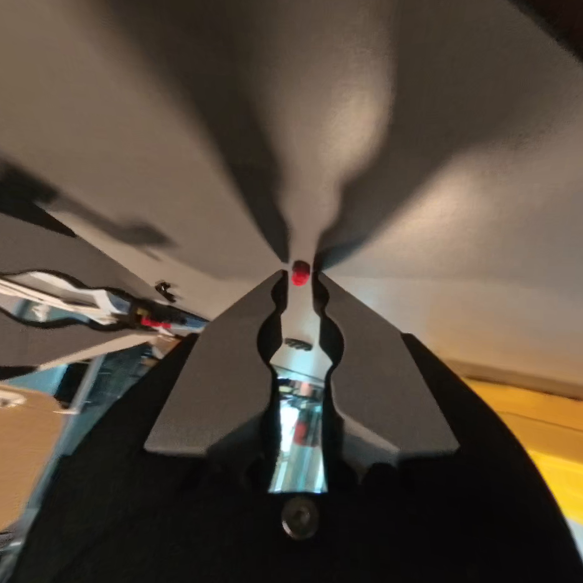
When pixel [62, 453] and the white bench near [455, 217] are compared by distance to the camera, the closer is the white bench near [455, 217].
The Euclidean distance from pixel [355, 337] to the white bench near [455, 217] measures 4.6 cm.
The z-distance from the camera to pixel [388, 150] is 7.6 cm.
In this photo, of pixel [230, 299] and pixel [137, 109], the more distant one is pixel [230, 299].
